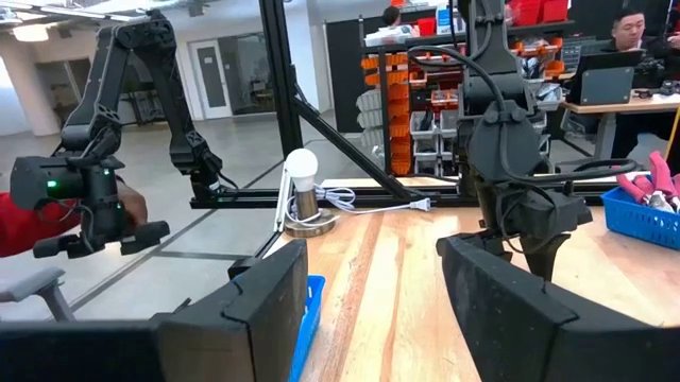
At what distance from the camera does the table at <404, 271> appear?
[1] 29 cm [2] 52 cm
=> [2] 52 cm
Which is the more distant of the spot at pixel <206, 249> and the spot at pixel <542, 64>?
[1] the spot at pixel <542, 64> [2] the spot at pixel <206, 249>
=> [2] the spot at pixel <206, 249>
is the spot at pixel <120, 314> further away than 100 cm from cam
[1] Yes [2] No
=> [1] Yes
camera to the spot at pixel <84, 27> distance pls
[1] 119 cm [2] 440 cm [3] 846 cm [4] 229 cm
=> [2] 440 cm
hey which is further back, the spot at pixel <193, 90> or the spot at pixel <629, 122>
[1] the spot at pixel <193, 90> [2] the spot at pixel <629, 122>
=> [1] the spot at pixel <193, 90>
